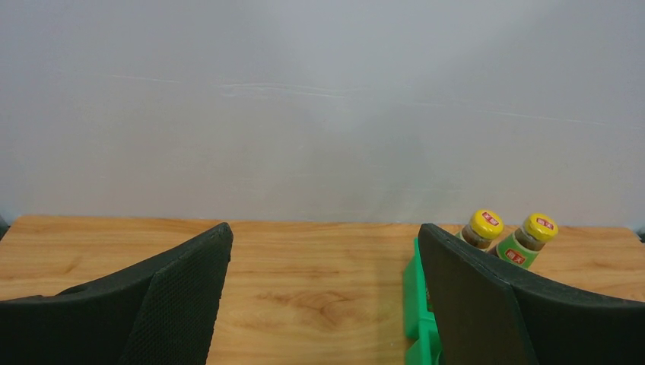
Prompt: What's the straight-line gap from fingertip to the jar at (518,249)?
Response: 323 millimeters.

